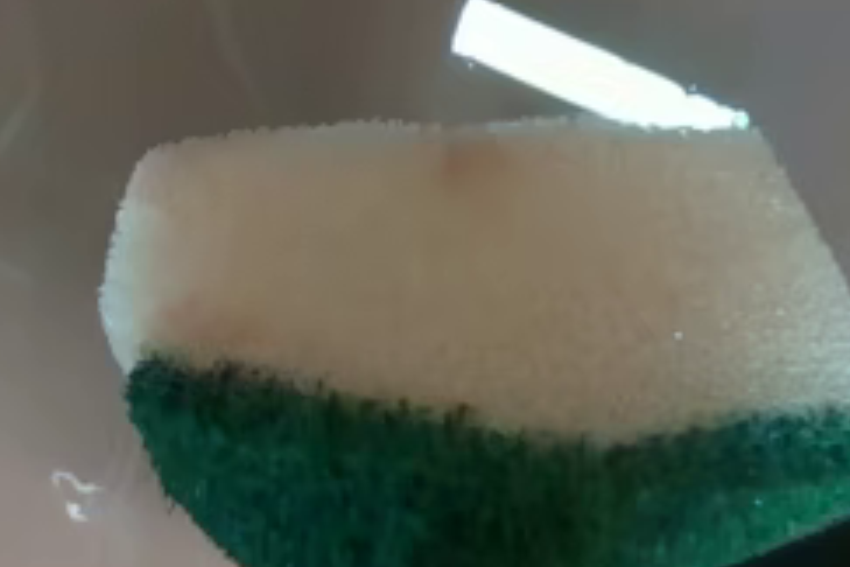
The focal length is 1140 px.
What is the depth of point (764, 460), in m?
0.075
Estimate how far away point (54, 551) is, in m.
0.159
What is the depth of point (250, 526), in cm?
7.4
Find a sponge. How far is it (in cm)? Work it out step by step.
Pixel: (494, 344)
Edge pixels: (183, 506), (814, 230)
Apparent size = √((814 − 183)² + (506 − 230)²) = 689 px
Physical size ≈ 4.9 cm
Distance = focal length × physical size / apparent size = 1140 × 4.9 / 689 = 8.1 cm
